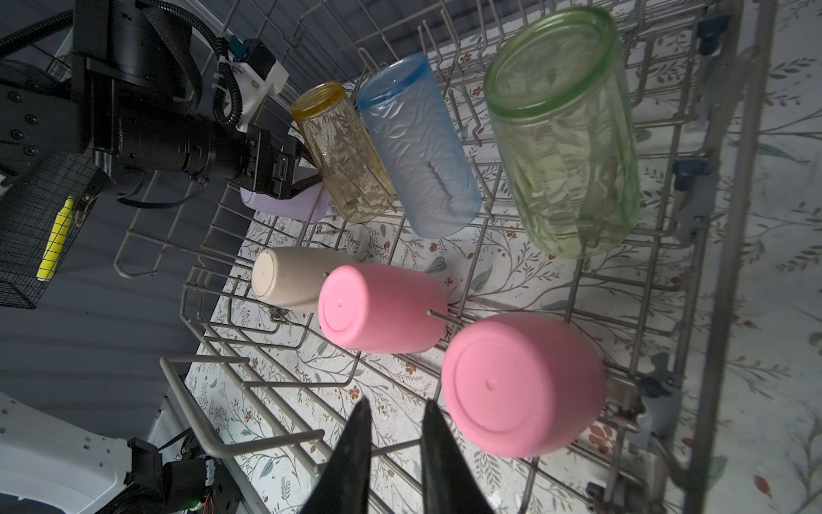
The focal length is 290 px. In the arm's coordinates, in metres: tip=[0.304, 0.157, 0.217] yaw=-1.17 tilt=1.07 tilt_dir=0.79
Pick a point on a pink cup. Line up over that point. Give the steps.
Pink cup: pixel (378, 300)
Where the gripper would land: (471, 416)
Error right in the image ≈ -0.065 m
Error up in the image ≈ 0.068 m
Image right, in the arm's axes = (cos(yaw), sin(yaw)) = (cos(-1.17), sin(-1.17)) = (0.390, -0.921)
Image up, in the arm's axes = (-sin(yaw), cos(yaw)) = (0.921, 0.390)
Move = error right × image right + error up × image up = -0.065 × (0.390, -0.921) + 0.068 × (0.921, 0.390) = (0.037, 0.086) m
New position = tip + move = (0.304, 0.157) + (0.037, 0.086) = (0.341, 0.243) m
Distance to move = √(0.037² + 0.086²) = 0.094 m
Lined up before moving (within 0.02 m)? 0.094 ≥ 0.02, so no
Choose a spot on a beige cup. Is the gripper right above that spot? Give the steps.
Beige cup: pixel (289, 273)
Where the gripper would land: (471, 416)
Error right in the image ≈ -0.172 m
Error up in the image ≈ 0.111 m
Image right, in the arm's axes = (cos(yaw), sin(yaw)) = (cos(-1.17), sin(-1.17)) = (0.390, -0.921)
Image up, in the arm's axes = (-sin(yaw), cos(yaw)) = (0.921, 0.390)
Move = error right × image right + error up × image up = -0.172 × (0.390, -0.921) + 0.111 × (0.921, 0.390) = (0.035, 0.202) m
New position = tip + move = (0.304, 0.157) + (0.035, 0.202) = (0.339, 0.359) m
Distance to move = √(0.035² + 0.202²) = 0.205 m
Lined up (within 0.02 m)? 0.205 ≥ 0.02, so no
